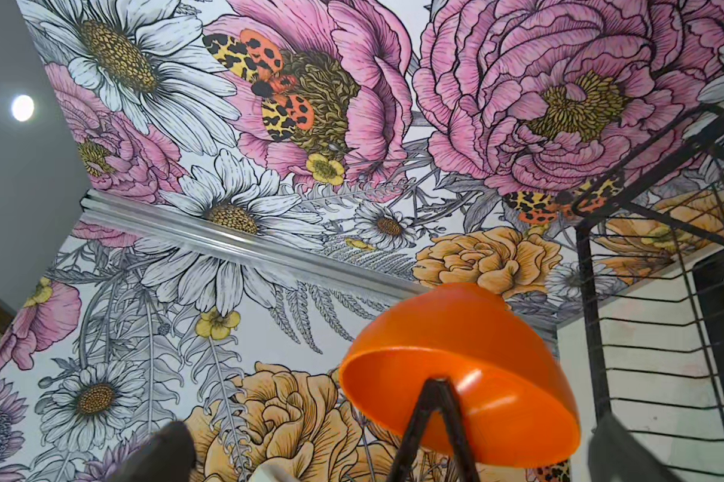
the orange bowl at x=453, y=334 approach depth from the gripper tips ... 6.3 cm
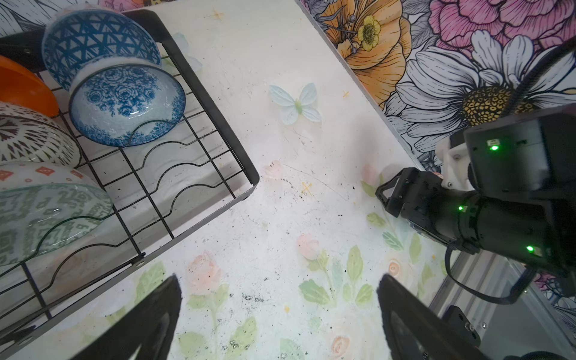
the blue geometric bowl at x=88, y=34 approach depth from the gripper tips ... 19.5 cm
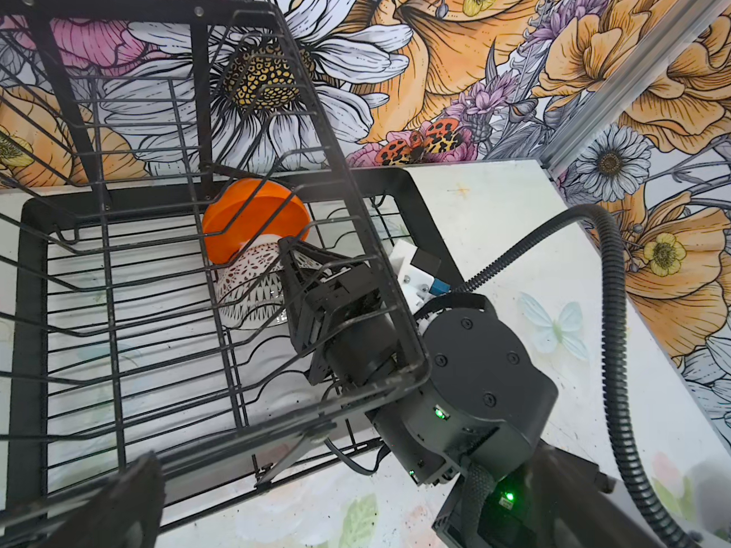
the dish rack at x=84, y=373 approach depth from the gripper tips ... 20.8 cm
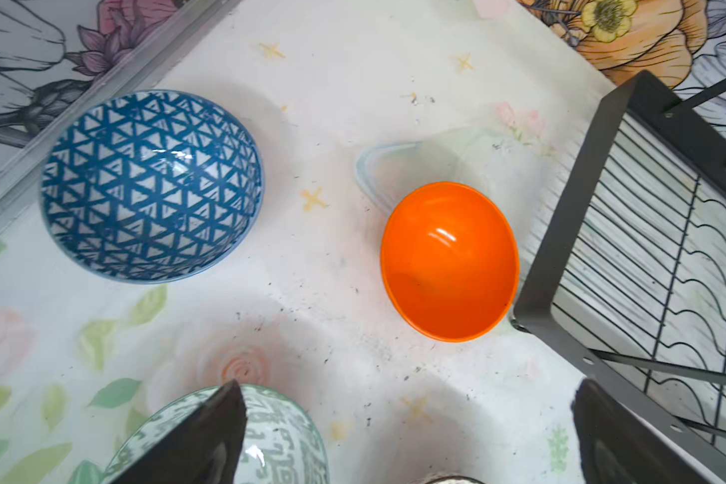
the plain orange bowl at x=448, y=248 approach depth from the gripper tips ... 19.2 cm
